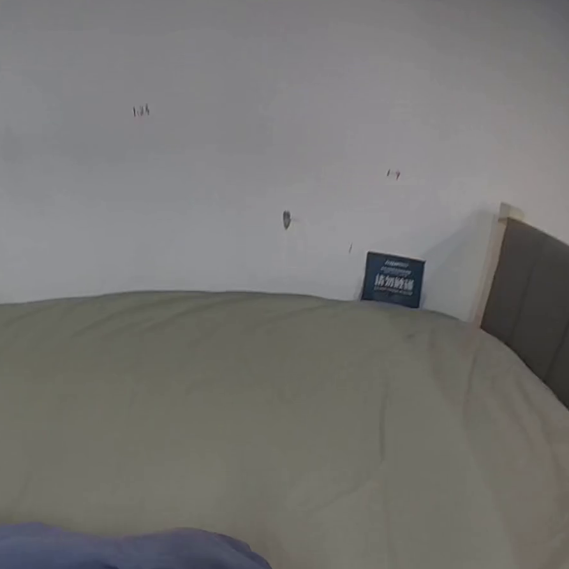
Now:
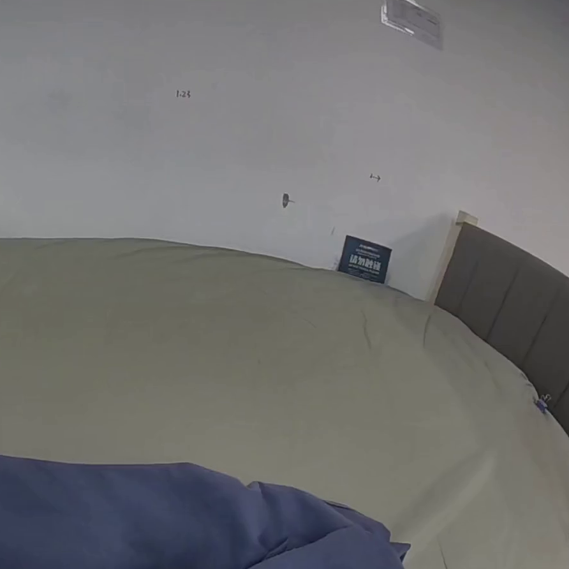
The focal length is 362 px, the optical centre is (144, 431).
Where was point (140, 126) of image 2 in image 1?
[101, 161]
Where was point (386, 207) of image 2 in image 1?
[411, 211]
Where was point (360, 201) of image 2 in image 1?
[379, 207]
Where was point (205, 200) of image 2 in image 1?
[191, 235]
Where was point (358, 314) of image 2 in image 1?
[377, 380]
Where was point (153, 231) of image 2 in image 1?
[139, 280]
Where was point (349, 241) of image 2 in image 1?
[372, 259]
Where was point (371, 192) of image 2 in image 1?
[391, 194]
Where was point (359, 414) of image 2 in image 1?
out of view
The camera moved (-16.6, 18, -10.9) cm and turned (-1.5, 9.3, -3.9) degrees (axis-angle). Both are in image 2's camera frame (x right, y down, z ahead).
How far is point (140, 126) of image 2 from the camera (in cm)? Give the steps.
In image 1: (101, 161)
Lens distortion: too large to triangulate
Estimated depth ≈ 81.5 cm
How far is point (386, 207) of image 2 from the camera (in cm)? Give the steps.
In image 1: (411, 211)
Lens distortion: too large to triangulate
Estimated depth ≈ 83.9 cm
